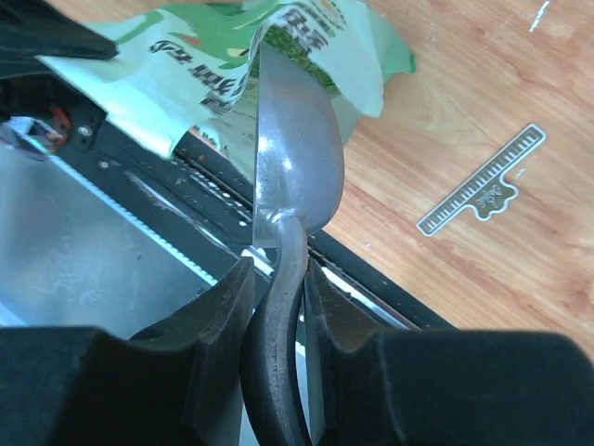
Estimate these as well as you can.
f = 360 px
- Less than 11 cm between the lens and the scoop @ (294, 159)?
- No
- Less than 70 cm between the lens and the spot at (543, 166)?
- Yes
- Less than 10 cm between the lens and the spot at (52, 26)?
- No
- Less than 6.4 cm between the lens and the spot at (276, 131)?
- No
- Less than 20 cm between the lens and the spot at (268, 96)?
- Yes
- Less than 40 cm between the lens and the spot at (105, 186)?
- No
